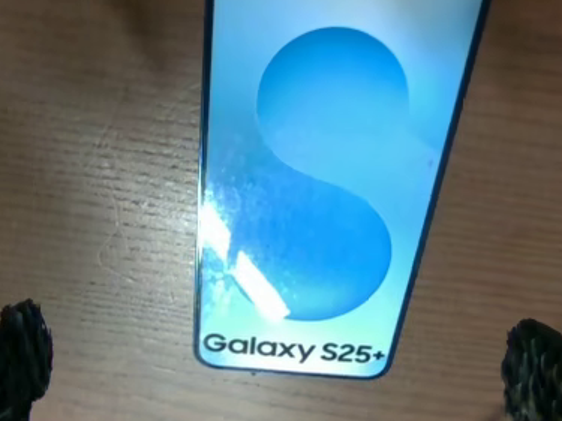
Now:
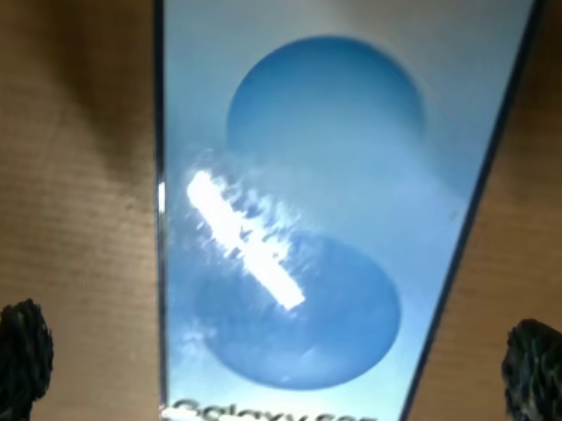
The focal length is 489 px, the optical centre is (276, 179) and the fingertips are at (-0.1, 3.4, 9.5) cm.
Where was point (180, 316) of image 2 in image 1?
[214, 257]
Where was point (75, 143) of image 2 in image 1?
[134, 114]
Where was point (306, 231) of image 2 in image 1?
[317, 181]
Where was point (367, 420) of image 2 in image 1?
[365, 347]
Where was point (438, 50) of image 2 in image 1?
[415, 36]
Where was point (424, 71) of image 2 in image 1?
[405, 51]
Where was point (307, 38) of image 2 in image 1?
[320, 28]
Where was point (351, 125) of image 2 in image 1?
[351, 94]
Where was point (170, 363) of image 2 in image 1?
[203, 299]
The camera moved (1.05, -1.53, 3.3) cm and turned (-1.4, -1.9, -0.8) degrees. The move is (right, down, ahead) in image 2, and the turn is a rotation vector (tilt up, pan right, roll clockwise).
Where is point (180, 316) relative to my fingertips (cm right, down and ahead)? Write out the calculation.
Same point in image 1: (214, 257)
Lens distortion: small
With the camera's turn undone = (214, 257) rotated by (1.4, 1.9, 0.8) degrees = (230, 244)
Disparity in y = 244 - 316 = -72 px
Pixels from centre = 244 - 179 = 65 px
Depth = (focal length × move down - pixels from centre × move ahead) / disparity = (489 × (-1.53) - 65 × 3.3) / (-72) = (-748.17 - 214.5) / (-72) = -962.67 / (-72) = 13.4 cm
Right of the camera = (x - centre x) × depth / focal length = (180 - 276) × 13.4 / 489 = -2.6 cm
Down from the camera = (y - centre y) × depth / focal length = (316 - 179) × 13.4 / 489 = 3.8 cm
Offset = (right, down, depth) - fingertips = (-2.6, 3.8, 13.4) - (-0.1, 3.4, 9.5) = (-2.5, 0.4, 3.9) cm
Between the fingers? no
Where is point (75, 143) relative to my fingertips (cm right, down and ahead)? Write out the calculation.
Same point in image 1: (134, 114)
Lens distortion: small
With the camera's turn undone = (134, 114) rotated by (1.4, 1.9, 0.8) degrees = (152, 101)
Disparity in x = 152 - 75 = 77 px
Pixels from centre = 152 - 276 = -124 px
Depth = (focal length × move right - pixels from centre × move ahead) / disparity = (489 × 1.05 - (-124) × 3.3) / 77 = (513.45 - (-409.2)) / 77 = 922.65 / 77 = 12.0 cm
Right of the camera = (x - centre x) × depth / focal length = (75 - 276) × 12.0 / 489 = -4.9 cm
Down from the camera = (y - centre y) × depth / focal length = (143 - 179) × 12.0 / 489 = -0.9 cm
Offset = (right, down, depth) - fingertips = (-4.9, -0.9, 12.0) - (-0.1, 3.4, 9.5) = (-4.8, -4.3, 2.5) cm
Between the fingers? no
